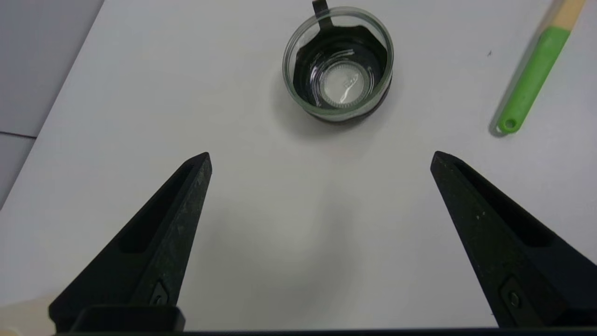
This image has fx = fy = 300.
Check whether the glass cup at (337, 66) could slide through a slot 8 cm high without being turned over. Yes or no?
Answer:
yes
